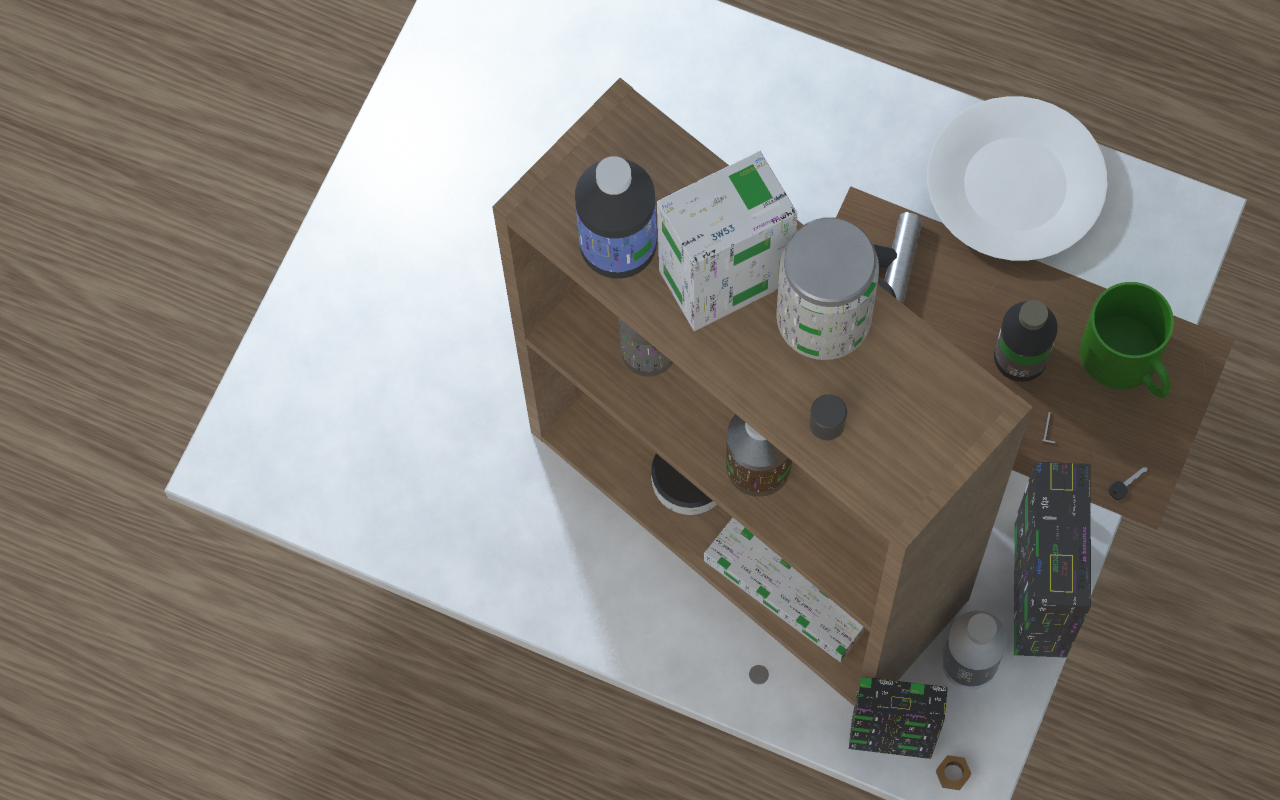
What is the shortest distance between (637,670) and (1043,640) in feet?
1.43

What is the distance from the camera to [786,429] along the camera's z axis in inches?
97.05

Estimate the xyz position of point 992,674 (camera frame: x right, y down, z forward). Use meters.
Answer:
(0.375, 0.292, 2.984)

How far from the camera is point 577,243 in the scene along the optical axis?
2530mm

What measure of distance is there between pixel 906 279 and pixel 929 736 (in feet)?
1.80

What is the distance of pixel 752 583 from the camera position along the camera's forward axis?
301.2 centimetres

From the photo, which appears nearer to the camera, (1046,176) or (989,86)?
(1046,176)

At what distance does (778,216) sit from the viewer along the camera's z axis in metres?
2.37

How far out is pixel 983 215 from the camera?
10.501ft

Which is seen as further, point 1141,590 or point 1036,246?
point 1141,590

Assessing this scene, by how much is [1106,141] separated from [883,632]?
149.4cm

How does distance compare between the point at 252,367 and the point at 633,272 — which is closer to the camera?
the point at 633,272

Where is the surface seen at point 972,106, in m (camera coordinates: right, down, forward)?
(0.383, -0.338, 3.229)

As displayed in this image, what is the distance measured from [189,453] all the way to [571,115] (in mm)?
591

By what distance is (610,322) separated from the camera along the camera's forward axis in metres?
2.83

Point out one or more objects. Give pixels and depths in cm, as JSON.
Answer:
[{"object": "bottle", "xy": [974, 650], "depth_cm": 291.0}]

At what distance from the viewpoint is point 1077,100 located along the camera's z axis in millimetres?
4017

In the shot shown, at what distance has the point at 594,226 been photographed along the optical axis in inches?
95.25
